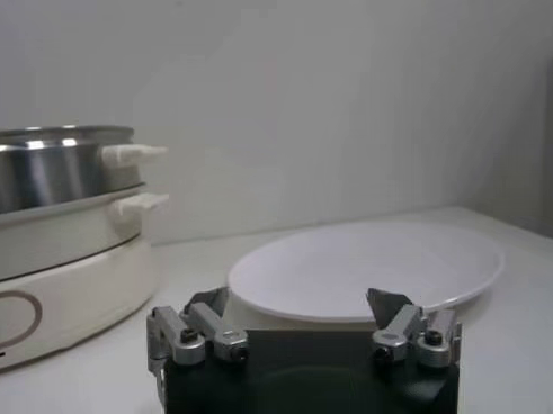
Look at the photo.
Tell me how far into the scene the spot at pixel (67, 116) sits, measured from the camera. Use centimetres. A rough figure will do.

72

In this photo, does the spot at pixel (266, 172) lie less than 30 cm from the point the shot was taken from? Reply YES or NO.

NO

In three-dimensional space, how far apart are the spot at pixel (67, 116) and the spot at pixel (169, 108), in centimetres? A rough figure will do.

20

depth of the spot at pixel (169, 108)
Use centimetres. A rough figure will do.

72

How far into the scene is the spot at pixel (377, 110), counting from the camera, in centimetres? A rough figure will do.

73

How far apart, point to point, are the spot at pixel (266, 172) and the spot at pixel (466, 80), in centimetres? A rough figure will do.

44

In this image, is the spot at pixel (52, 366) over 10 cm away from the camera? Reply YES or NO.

YES

